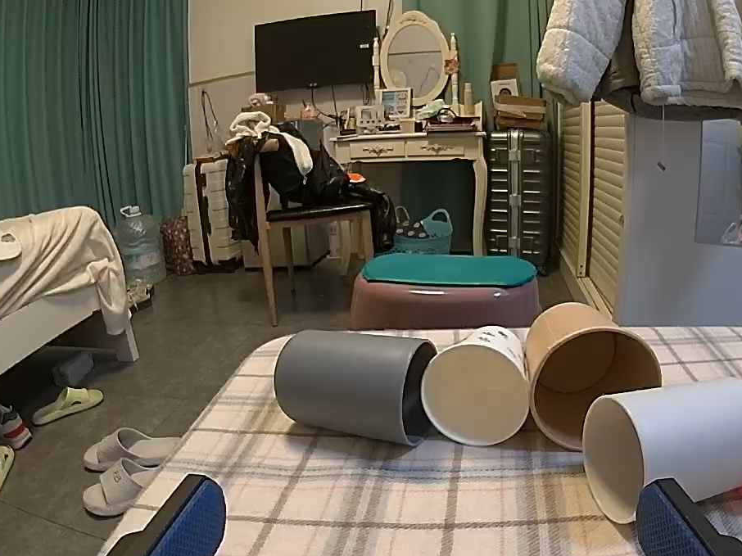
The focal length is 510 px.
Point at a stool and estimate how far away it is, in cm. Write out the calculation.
Position in the image: (400, 289)
Edge pixels: (353, 291), (537, 289)
Apparent size = √((537 − 353)² + (291 − 289)²) = 184 px
True size ≈ 31.6 cm
Distance from the camera = focal length × true size / apparent size = 510 × 31.6 / 184 = 87.6 cm
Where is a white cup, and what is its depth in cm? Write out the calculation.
Position in the image: (472, 385)
Edge pixels: (421, 394), (527, 380)
Apparent size = √((527 − 421)² + (394 − 380)²) = 107 px
True size ≈ 7.1 cm
Distance from the camera = focal length × true size / apparent size = 510 × 7.1 / 107 = 33.8 cm
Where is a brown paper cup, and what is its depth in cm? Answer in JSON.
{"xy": [581, 359], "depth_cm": 37.3}
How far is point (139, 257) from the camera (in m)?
2.522
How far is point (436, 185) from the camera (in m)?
2.556
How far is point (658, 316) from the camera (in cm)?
128.3
